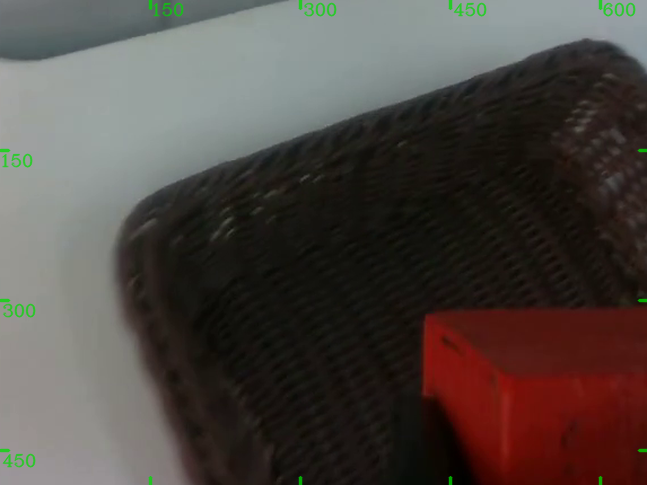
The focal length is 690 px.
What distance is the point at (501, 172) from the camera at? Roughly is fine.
39 cm
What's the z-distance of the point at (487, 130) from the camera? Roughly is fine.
36 cm
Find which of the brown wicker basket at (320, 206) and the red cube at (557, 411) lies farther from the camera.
the brown wicker basket
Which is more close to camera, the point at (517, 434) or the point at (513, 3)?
the point at (517, 434)
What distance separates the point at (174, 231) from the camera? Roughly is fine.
28 cm
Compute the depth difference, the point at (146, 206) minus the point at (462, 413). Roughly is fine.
18 cm
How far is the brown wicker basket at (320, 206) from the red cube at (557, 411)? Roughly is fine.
25 cm
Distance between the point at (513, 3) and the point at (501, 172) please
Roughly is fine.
14 cm
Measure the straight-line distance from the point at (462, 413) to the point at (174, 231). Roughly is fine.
20 cm
